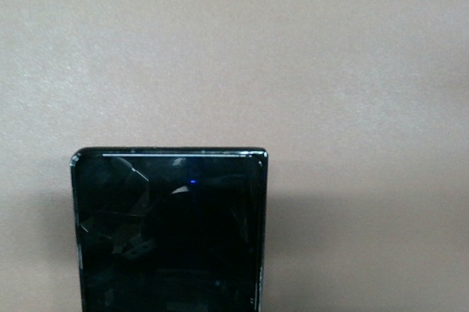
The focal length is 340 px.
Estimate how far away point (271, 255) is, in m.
0.167
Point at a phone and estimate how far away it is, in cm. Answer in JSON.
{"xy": [170, 218], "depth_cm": 11.9}
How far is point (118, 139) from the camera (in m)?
0.150
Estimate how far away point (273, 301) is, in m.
0.170
